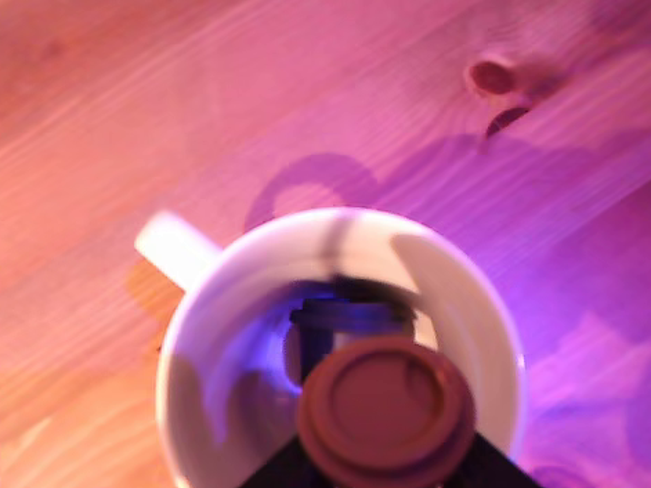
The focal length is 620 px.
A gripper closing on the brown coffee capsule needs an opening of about 2.9 cm.
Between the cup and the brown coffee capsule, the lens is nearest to the brown coffee capsule.
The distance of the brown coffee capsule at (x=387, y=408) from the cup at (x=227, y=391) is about 7.7 cm.
